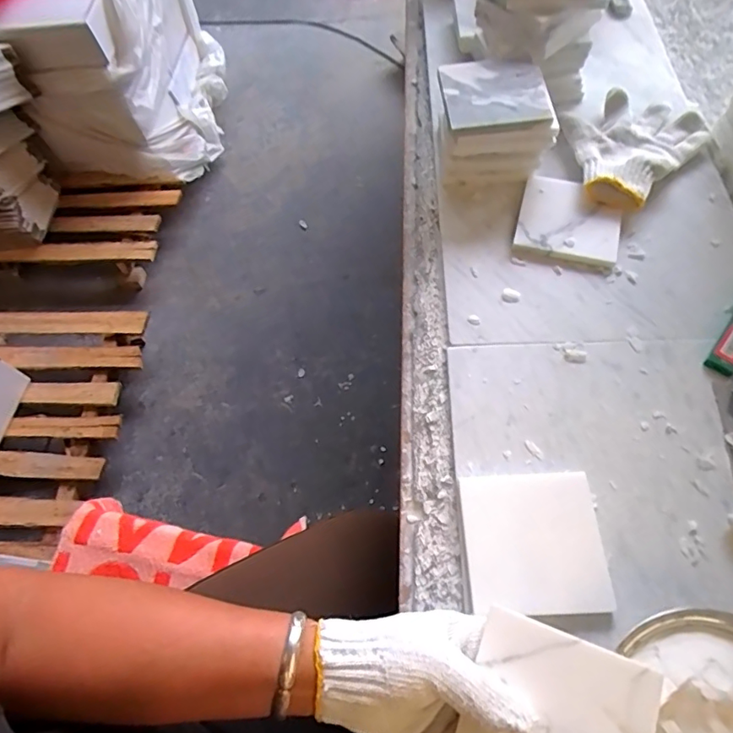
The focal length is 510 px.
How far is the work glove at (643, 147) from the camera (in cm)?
55.9
